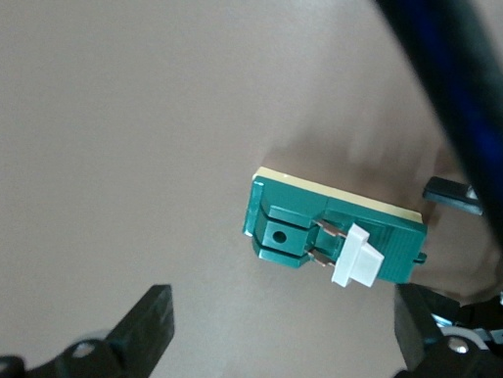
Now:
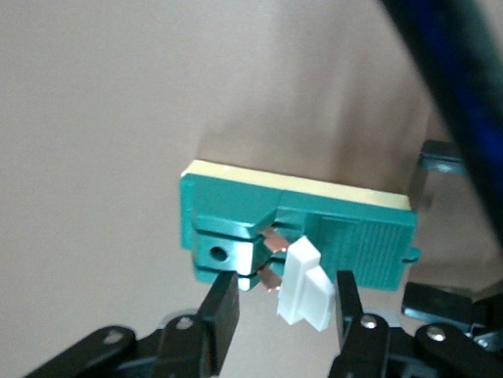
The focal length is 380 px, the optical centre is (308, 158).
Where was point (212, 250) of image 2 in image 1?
[275, 233]
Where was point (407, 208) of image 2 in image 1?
[420, 221]
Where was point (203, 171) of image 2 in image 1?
[269, 176]
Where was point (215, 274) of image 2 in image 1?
[274, 253]
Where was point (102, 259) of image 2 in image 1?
[167, 235]
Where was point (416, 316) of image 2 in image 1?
hidden
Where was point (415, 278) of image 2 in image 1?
[416, 280]
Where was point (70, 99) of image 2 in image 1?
[173, 107]
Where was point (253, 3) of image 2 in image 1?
[327, 58]
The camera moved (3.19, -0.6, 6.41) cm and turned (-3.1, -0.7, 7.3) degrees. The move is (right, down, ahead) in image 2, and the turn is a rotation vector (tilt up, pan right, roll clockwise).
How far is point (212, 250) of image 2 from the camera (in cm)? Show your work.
Match in image 1: (275, 233)
Lens distortion: small
Corrected for the turn = (275, 233) rotated by (3.1, 0.7, -7.3) degrees = (288, 215)
Disparity in x = 288 - 212 = 76 px
Pixels from centre = 288 - 308 = -20 px
Depth = (focal length * move right - pixels from centre * move ahead) / disparity = (380 * 3.19 - (-20) * 6.41) / 76 = (1212.2 - (-128.2)) / 76 = 1340.4 / 76 = 17.6 cm
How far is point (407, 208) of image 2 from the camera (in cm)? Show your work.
Match in image 1: (420, 221)
Lens distortion: small
Corrected for the turn = (420, 221) rotated by (3.1, 0.7, -7.3) degrees = (430, 185)
Disparity in x = 430 - 407 = 23 px
Pixels from centre = 430 - 308 = 122 px
Depth = (focal length * move right - pixels from centre * move ahead) / disparity = (380 * 3.19 - 122 * 6.41) / 23 = (1212.2 - 782.02) / 23 = 430.18 / 23 = 18.7 cm
